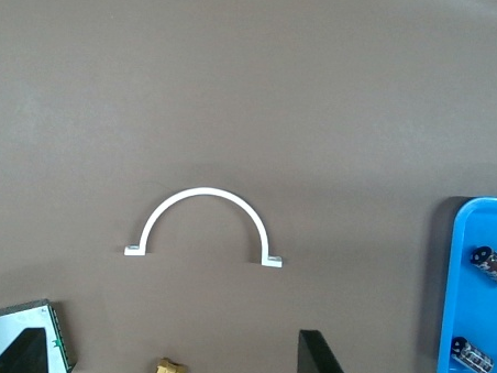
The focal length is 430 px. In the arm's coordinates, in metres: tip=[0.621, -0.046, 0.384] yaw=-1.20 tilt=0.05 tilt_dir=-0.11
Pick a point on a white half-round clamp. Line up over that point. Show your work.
White half-round clamp: at (269, 261)
Going straight down, the gripper lands at: (185, 225)
Gap right in the picture ≈ 0.104 m
Gap up in the picture ≈ -0.044 m
Picture right, in the arm's axes = (cos(yaw), sin(yaw)) = (cos(-1.20), sin(-1.20)) = (0.362, -0.932)
Picture up, in the arm's axes = (-sin(yaw), cos(yaw)) = (0.932, 0.362)
Move = gap right × picture right + gap up × picture up = 0.104 × (0.362, -0.932) + (-0.044) × (0.932, 0.362) = (-0.003, -0.113) m
Target = tip + move = (0.621, -0.046) + (-0.003, -0.113) = (0.618, -0.159) m
Distance to move = √((-0.003)² + (-0.113)²) = 0.113 m
Lined up already (within 0.02 m)? 0.113 ≥ 0.02, so no
